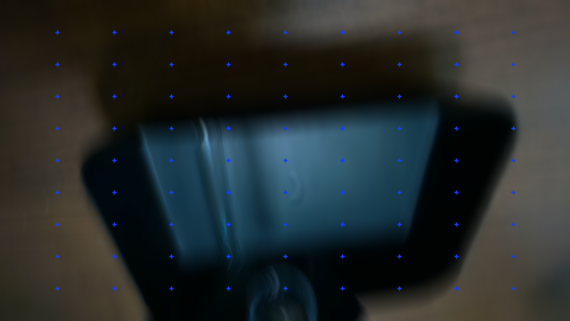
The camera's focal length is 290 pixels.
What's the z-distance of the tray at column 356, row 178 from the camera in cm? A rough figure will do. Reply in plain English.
Roughly 18 centimetres.
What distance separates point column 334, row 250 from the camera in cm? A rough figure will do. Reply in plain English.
I'd estimate 21 centimetres.
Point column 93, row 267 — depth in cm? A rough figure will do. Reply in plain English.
Close to 19 centimetres.
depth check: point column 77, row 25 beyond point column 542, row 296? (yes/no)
no
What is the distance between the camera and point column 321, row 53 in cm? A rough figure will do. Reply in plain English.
That's 14 centimetres.
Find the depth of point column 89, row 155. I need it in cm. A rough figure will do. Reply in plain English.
I'd estimate 11 centimetres.
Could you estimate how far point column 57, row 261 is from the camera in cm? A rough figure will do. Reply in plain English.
19 centimetres from the camera.
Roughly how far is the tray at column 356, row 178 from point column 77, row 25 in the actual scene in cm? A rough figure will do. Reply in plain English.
About 16 centimetres, straight-line.
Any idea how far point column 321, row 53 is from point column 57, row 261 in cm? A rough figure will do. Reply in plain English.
Looks like 21 centimetres.
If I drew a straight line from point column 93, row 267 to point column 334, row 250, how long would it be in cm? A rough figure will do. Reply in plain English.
17 centimetres or so.
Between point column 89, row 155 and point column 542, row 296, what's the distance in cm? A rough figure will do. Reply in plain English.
~42 centimetres
